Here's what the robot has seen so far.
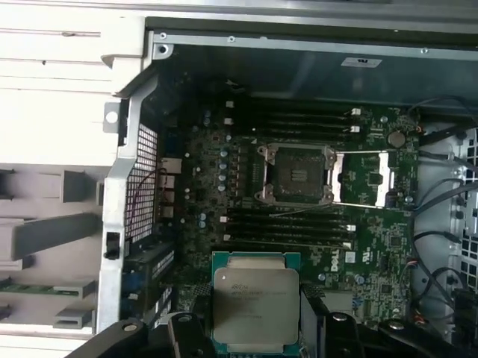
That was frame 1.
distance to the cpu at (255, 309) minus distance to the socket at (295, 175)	-22 centimetres
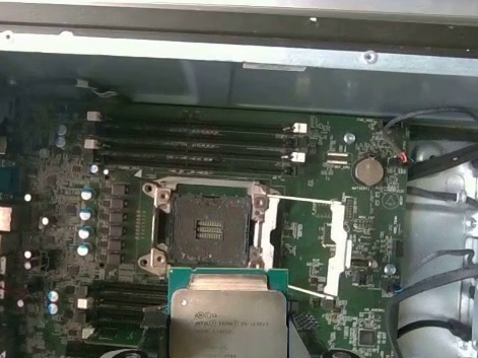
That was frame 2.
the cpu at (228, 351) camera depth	14 centimetres
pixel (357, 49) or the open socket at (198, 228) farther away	the open socket at (198, 228)
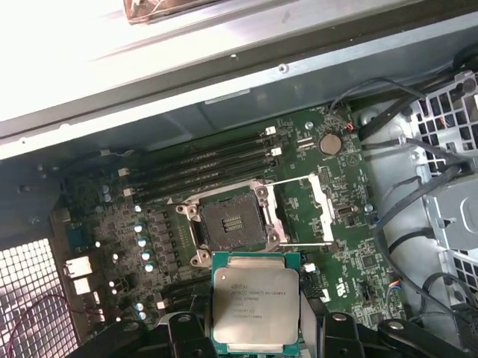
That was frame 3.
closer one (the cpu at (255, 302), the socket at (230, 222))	the cpu
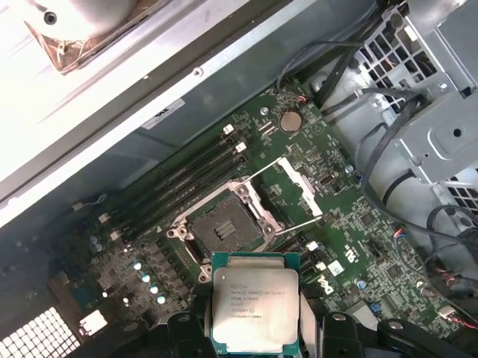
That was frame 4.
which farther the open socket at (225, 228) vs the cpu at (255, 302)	the open socket
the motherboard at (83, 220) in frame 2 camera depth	30 centimetres
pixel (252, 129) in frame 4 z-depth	29 centimetres
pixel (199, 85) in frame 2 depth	24 centimetres
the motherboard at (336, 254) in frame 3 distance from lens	30 centimetres
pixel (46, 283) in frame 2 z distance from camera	29 centimetres
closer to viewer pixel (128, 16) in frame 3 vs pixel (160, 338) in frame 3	pixel (160, 338) in frame 3
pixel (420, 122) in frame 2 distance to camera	32 centimetres
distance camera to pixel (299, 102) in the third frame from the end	28 centimetres
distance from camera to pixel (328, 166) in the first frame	36 centimetres
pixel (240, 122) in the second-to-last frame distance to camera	29 centimetres
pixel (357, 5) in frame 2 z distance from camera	33 centimetres
